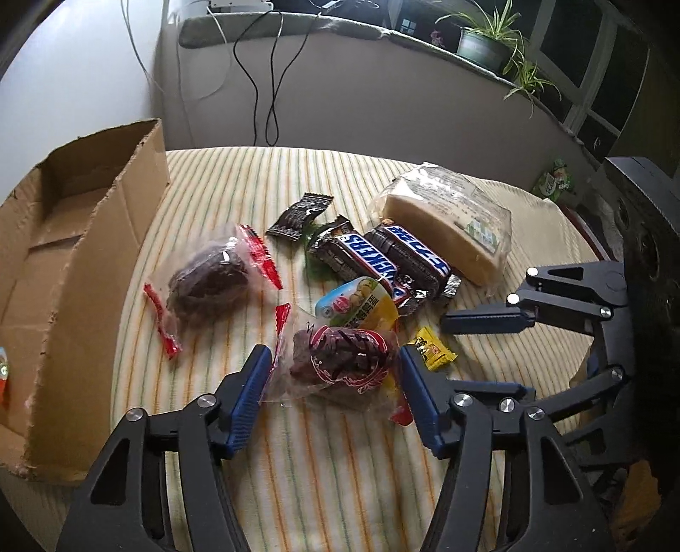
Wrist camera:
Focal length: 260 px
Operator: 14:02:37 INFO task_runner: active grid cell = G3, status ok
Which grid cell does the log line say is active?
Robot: Grid cell G3
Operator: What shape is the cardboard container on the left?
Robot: It is a rectangular box with an open top.
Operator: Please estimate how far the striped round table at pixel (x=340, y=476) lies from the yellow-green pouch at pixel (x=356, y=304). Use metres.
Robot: The distance separating the striped round table at pixel (x=340, y=476) and the yellow-green pouch at pixel (x=356, y=304) is roughly 0.09 m.
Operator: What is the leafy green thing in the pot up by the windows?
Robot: It is a potted plant with long, thin leaves.
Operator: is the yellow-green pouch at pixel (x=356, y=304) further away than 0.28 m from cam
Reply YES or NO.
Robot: NO
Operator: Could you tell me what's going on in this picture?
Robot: Dark robotic grippers reach over a striped tablecloth scattered with packaged snacks, beside an open cardboard box.
